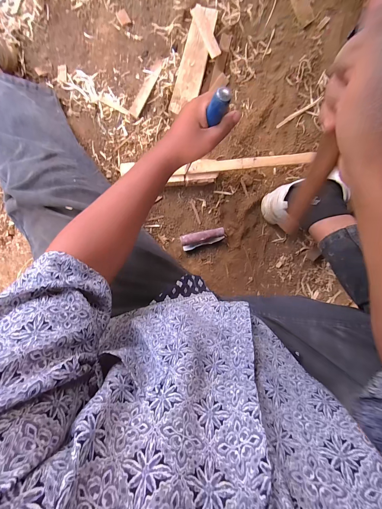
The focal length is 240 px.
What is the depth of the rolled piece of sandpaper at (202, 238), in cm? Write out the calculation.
Endpoints: (181, 244), (224, 231)
Actual span: about 10.7 cm
Apparent span = sqrt((224 - 181)^2 + (244 - 231)^2) = 45 px
Depth = focal length * actual span / apparent span = 240 * 10.7 / 45 = 57.1 cm
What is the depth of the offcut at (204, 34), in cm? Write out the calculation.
Endpoints: (196, 5), (215, 58)
Actual span: about 12.3 cm
Apparent span = sqrt((215 - 196)^2 + (58 - 5)^2) = 56 px
Depth = focal length * actual span / apparent span = 240 * 12.3 / 56 = 52.7 cm
